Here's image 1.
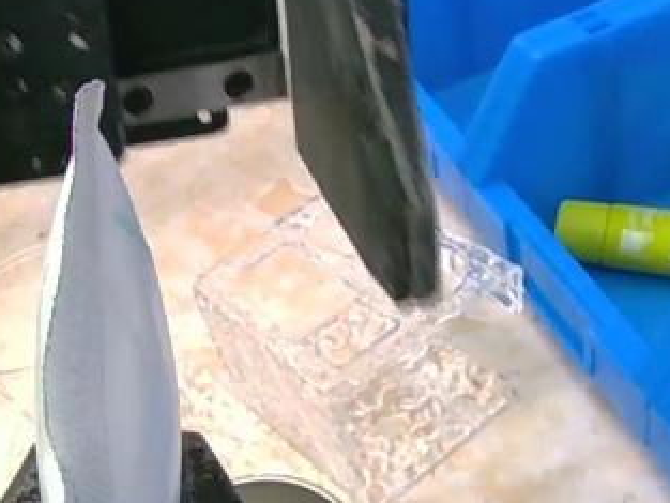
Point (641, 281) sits 470 millimetres from the camera.
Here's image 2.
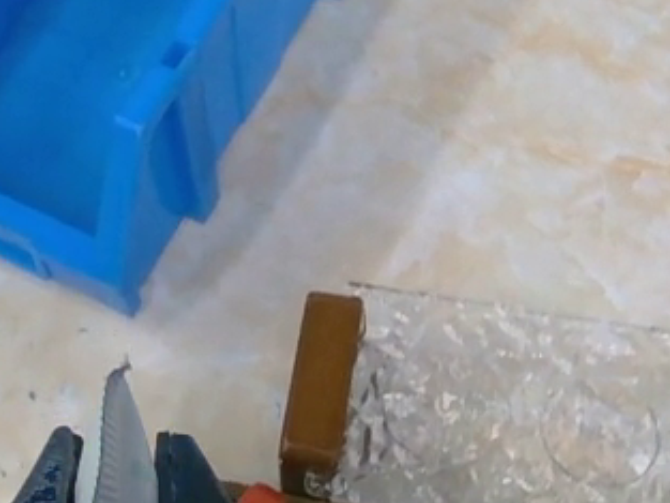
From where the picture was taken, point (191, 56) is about 315 millimetres away.
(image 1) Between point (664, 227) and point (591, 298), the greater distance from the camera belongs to point (664, 227).
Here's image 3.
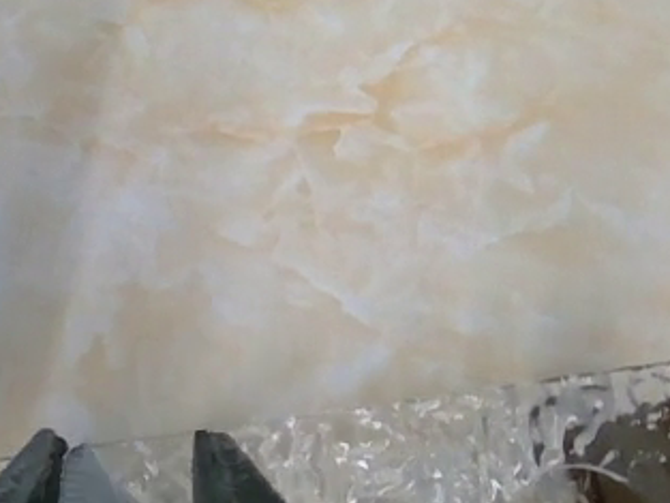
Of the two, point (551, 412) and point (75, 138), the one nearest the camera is point (551, 412).
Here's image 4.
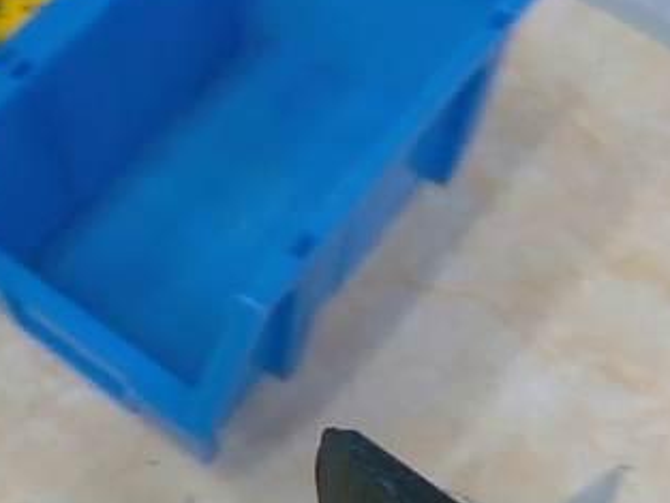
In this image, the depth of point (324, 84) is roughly 519 millimetres.
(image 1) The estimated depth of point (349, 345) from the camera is 479 millimetres.
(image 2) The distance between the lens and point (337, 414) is 294 millimetres.
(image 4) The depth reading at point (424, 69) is 484 millimetres.
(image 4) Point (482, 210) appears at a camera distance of 490 millimetres.
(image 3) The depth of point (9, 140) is 296 millimetres.
